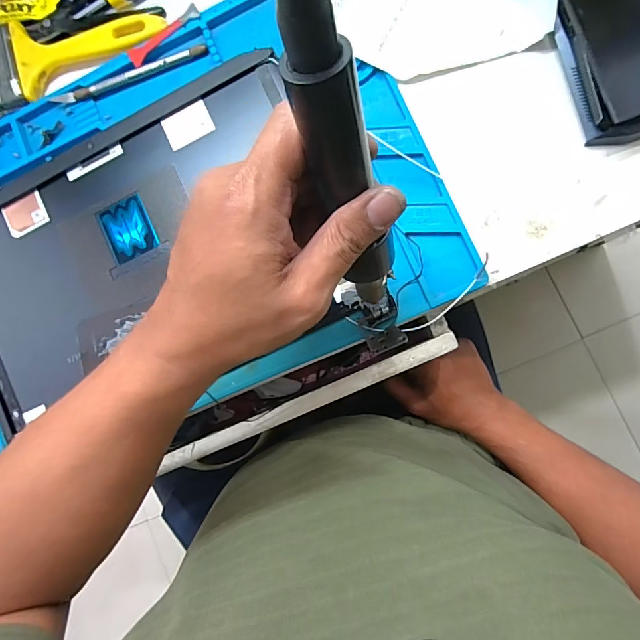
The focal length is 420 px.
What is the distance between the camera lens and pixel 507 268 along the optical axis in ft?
1.09

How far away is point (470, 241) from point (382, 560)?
9.28 inches

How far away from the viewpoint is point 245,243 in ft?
0.60

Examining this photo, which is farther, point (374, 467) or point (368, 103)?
point (368, 103)

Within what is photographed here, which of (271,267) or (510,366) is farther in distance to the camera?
(510,366)

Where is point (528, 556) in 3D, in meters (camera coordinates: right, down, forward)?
(0.110, 0.124, 0.220)

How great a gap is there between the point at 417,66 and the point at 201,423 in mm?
396

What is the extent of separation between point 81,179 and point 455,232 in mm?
330

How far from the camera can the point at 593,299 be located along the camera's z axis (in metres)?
1.01

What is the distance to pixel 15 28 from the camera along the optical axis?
38.0cm

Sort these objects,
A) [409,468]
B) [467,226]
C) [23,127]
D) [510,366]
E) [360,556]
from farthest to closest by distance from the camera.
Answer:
[510,366] → [23,127] → [467,226] → [409,468] → [360,556]

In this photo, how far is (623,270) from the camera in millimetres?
1000

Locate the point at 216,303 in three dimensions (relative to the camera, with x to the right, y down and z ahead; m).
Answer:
(-0.049, -0.008, 0.196)

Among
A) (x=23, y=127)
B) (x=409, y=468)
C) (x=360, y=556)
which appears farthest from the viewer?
(x=23, y=127)

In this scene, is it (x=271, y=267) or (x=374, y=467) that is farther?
(x=374, y=467)

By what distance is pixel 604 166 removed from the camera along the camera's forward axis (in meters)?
0.33

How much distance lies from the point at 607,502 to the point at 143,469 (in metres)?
0.38

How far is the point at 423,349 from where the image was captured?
0.36 metres

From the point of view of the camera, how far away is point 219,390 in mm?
354

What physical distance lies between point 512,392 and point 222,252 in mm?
1026

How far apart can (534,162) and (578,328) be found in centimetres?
81.8

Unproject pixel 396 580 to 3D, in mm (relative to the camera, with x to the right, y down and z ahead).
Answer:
(40, 138, 221)

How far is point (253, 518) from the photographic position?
0.980 ft
